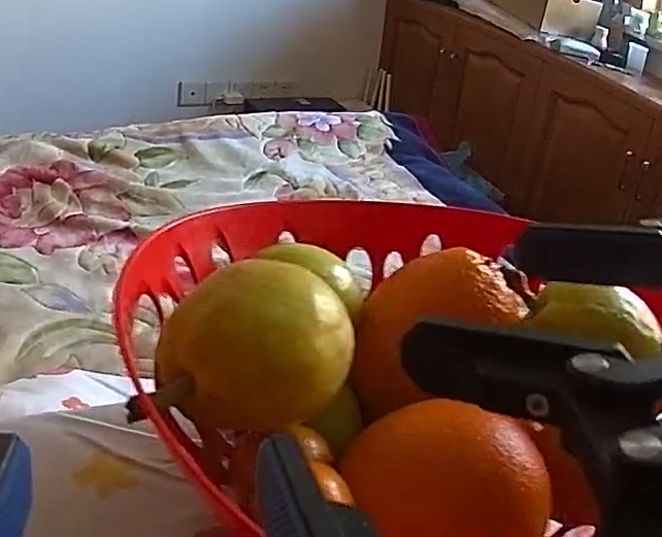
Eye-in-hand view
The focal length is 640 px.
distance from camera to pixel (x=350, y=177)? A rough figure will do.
That's 123 cm.
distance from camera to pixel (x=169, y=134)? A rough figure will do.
That's 122 cm.
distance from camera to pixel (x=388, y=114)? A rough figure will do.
That's 149 cm.
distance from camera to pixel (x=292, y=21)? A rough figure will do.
That's 207 cm.
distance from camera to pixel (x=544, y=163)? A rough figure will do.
That's 170 cm.
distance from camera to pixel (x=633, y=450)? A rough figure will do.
That's 9 cm.
